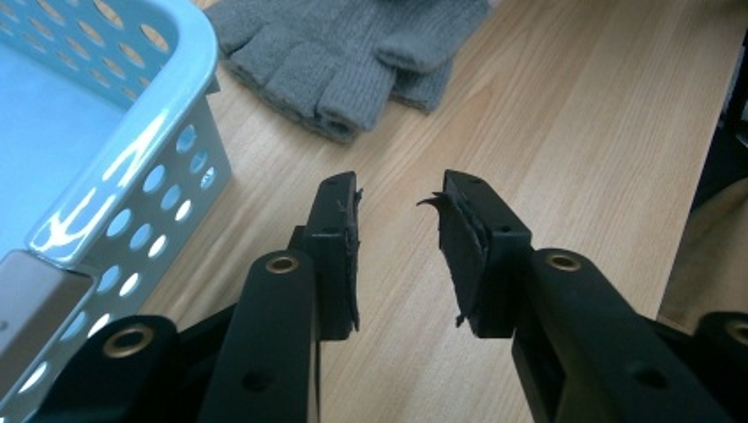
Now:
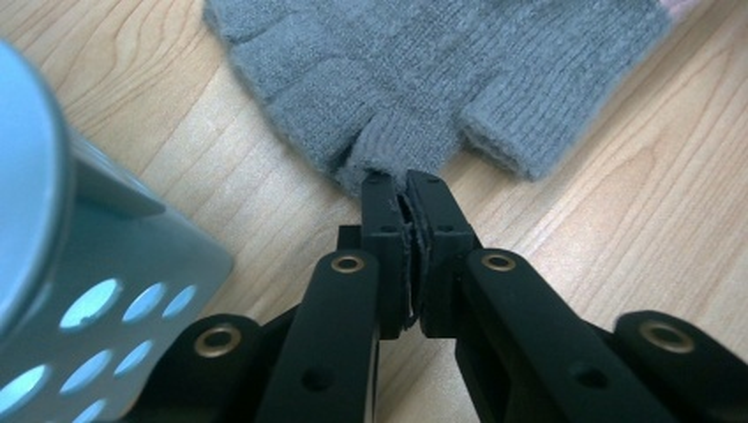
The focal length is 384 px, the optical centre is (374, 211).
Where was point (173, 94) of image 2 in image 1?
hidden
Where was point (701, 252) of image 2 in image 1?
[523, 143]
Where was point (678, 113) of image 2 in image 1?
[503, 66]
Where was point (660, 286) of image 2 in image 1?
[502, 163]
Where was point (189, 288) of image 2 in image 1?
[215, 174]
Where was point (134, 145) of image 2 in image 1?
hidden
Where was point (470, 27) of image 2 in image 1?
[368, 20]
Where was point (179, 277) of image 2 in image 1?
[213, 159]
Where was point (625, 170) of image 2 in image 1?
[475, 100]
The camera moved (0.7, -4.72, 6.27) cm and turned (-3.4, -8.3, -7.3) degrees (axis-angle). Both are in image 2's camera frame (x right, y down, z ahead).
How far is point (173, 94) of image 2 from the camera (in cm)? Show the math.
In image 1: hidden, so can't triangulate
Depth by eye ≈ 12.6 cm
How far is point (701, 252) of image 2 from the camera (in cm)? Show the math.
In image 1: (523, 143)
Lens distortion: small
Without the rotation = (523, 143) rotated by (3.4, 8.3, 7.3) degrees = (603, 138)
Parallax in y = 138 - 252 = -114 px
Pixels from centre = 138 - 211 = -73 px
Depth = (focal length · move down - pixels from centre · move ahead) / parallax = (384 · (-4.72) - (-73) · 6.27) / (-114) = (-1812.48 - (-457.71)) / (-114) = -1354.77 / (-114) = 11.9 cm
